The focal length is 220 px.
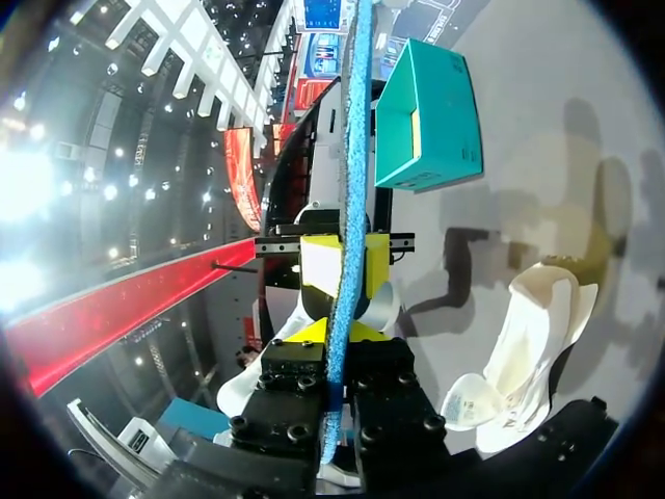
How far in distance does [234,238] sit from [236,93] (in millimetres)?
5095

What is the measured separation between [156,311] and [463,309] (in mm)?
6331

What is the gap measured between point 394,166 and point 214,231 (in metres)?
7.013

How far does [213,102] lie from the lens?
5.095 metres

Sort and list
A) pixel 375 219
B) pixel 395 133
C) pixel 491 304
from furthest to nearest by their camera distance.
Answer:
pixel 375 219 > pixel 395 133 > pixel 491 304

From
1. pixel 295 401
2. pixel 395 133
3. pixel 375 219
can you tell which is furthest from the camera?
pixel 375 219

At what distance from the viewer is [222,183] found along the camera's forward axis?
633.4cm

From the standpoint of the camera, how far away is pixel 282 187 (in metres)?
2.649

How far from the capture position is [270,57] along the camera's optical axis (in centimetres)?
581.0

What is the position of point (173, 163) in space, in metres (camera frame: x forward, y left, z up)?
(4.387, 4.346, 2.013)

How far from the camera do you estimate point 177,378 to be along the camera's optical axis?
4.364 metres

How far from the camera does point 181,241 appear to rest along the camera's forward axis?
5.099 metres

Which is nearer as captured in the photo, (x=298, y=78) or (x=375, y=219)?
(x=375, y=219)

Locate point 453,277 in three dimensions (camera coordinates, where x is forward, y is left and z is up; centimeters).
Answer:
(44.3, -26.1, -8.4)

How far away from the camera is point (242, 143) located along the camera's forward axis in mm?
5925

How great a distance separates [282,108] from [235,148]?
2.126 m

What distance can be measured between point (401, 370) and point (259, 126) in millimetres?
7891

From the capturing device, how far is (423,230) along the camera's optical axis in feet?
2.057

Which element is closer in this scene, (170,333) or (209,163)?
(170,333)

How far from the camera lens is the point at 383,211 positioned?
267.1 centimetres

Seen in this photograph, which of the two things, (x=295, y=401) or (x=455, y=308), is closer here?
(x=295, y=401)

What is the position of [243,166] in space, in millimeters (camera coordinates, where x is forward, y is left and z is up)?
(6063, 2864, 2232)

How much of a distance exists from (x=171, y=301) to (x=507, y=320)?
21.379 feet
